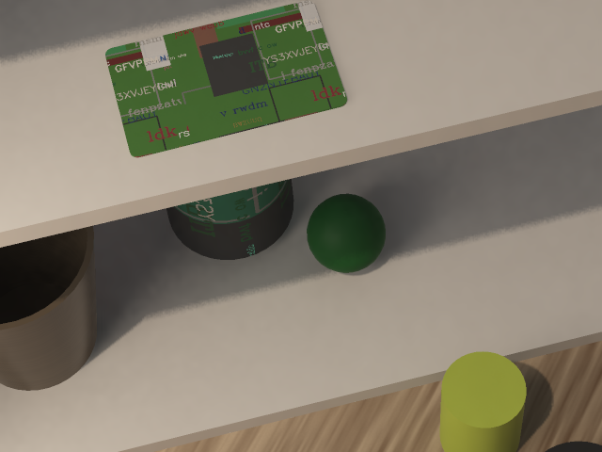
The width of the ball at pixel column 346, row 233 is 3.9cm.
Given the ball at pixel column 346, row 233 and the card at pixel column 224, row 78, the farther one from the lens is the ball.
Looking through the camera, the cylinder at pixel column 482, row 404 is about 74.3cm away.
